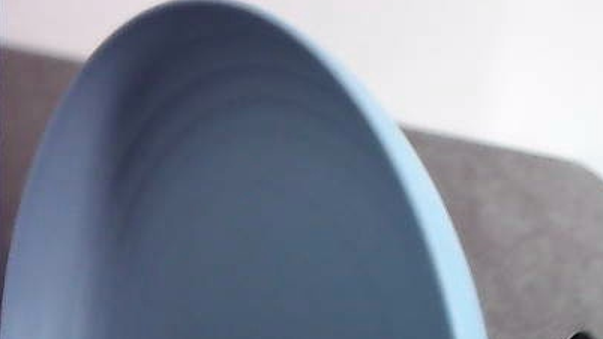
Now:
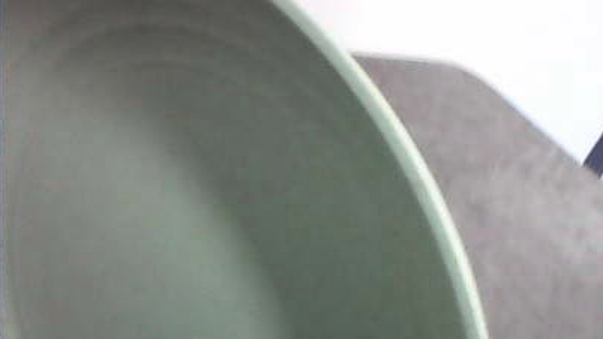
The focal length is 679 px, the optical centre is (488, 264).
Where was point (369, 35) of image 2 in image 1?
[520, 132]
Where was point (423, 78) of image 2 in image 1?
[558, 173]
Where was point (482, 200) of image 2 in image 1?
out of view
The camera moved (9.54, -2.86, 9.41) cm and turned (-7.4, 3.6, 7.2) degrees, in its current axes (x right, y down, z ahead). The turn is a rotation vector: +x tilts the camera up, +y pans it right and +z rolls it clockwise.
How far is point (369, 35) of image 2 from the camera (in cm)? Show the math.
Match in image 1: (520, 132)
Lens distortion: small
Without the rotation = (520, 132) rotated by (7.4, -3.6, -7.2) degrees = (455, 38)
Disparity in x = 455 - 369 = 86 px
Pixels from centre = 455 - 488 = -33 px
Depth = (focal length × move right - pixels from centre × move ahead) / disparity = (679 × 9.54 - (-33) × 9.41) / 86 = (6477.66 - (-310.53)) / 86 = 6788.19 / 86 = 78.9 cm
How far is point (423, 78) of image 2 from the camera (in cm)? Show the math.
Match in image 1: (558, 173)
Lens distortion: small
Without the rotation = (558, 173) rotated by (7.4, -3.6, -7.2) degrees = (499, 77)
Disparity in x = 499 - 423 = 76 px
Pixels from centre = 499 - 488 = 11 px
Depth = (focal length × move right - pixels from centre × move ahead) / disparity = (679 × 9.54 - 11 × 9.41) / 76 = (6477.66 - 103.51) / 76 = 6374.15 / 76 = 83.9 cm
